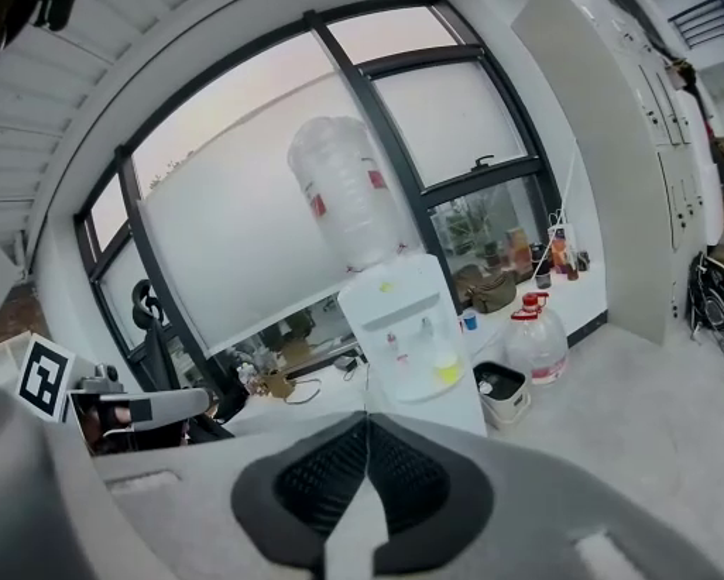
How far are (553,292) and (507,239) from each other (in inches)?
20.49

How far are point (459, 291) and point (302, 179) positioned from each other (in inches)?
43.03

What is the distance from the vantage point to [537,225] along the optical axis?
1248 mm

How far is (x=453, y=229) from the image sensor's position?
1248 mm

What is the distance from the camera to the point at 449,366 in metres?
0.604

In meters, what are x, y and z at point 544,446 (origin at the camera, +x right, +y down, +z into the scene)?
(0.728, 0.609, 0.561)

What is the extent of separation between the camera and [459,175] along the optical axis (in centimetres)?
106.3

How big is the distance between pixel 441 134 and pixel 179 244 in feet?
5.799

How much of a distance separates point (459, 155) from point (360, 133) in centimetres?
82.4

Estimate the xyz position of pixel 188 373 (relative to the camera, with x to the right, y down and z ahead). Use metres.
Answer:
(-1.419, 0.653, 1.385)

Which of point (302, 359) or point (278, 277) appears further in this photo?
point (302, 359)

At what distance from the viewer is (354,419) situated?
96 millimetres

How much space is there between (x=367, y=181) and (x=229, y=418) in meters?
1.516

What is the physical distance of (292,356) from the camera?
1408 millimetres

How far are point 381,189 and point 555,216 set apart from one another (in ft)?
4.144

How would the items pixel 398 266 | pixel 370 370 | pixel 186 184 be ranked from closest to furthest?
pixel 398 266 < pixel 370 370 < pixel 186 184

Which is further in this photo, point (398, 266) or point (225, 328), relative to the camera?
point (225, 328)

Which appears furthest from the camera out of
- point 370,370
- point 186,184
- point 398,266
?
point 186,184

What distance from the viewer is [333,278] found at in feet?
3.998

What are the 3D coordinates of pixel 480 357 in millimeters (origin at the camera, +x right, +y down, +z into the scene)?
(583, 326, 936)

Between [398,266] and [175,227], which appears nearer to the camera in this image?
[398,266]

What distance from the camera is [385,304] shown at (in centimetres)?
58.5

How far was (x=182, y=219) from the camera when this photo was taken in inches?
45.33
